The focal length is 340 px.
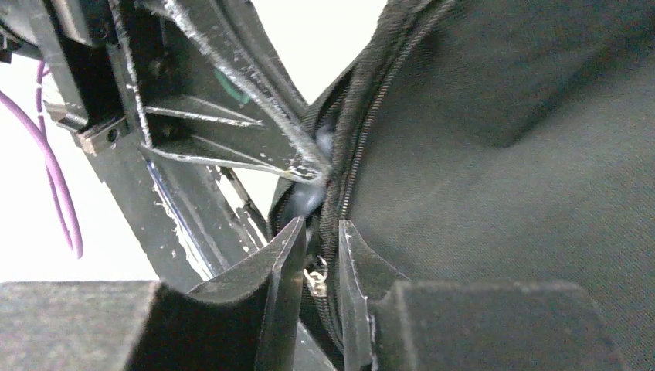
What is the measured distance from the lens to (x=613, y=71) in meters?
0.14

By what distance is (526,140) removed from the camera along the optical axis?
15.5 centimetres

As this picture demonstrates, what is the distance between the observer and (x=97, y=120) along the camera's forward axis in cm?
13.4

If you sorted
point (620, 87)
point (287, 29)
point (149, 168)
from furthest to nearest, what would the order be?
point (149, 168) → point (287, 29) → point (620, 87)

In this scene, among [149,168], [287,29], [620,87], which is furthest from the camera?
[149,168]

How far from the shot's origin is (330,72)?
0.799 feet

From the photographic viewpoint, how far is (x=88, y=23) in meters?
0.10

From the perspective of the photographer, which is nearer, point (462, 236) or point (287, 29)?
point (462, 236)

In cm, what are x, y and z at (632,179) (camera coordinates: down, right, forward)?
(-0.2, 12.7, 14.0)

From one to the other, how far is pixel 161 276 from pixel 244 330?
0.29 m

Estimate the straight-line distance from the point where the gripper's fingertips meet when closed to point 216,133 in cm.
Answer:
6.3

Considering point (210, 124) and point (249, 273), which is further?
point (210, 124)

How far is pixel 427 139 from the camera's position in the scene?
0.551 ft

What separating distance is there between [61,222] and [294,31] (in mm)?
327

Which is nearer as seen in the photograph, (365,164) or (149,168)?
(365,164)

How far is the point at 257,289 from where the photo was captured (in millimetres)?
73

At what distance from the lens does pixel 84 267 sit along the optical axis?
1.143ft

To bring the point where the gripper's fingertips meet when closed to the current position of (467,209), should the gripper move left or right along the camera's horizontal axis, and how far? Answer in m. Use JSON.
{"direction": "right", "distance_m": 0.072}

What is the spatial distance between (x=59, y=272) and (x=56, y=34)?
1.194ft

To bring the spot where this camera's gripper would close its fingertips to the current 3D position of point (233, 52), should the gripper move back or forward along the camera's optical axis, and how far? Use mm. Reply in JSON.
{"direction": "back", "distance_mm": 29}

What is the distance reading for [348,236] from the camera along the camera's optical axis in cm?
11.8

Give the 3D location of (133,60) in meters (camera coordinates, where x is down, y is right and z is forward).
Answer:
(-0.044, -0.072, 0.119)

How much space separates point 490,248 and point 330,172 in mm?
86

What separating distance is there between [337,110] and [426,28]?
0.170ft

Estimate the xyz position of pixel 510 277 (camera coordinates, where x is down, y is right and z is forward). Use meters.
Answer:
(0.045, 0.085, 0.160)

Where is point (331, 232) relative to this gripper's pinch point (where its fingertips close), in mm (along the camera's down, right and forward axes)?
(6, 5, 21)

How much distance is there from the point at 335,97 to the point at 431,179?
65 mm
